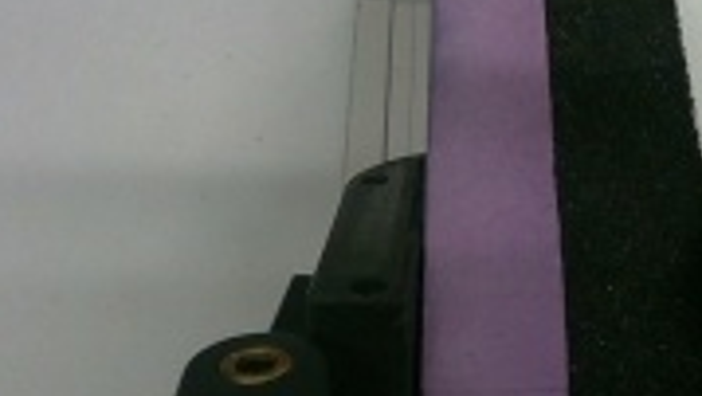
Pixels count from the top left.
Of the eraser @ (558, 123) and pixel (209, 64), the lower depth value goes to the eraser @ (558, 123).
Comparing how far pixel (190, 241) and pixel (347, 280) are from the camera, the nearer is pixel (347, 280).
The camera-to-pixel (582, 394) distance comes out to 7 cm.
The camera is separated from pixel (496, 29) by 8 cm.
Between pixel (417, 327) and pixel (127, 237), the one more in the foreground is pixel (417, 327).
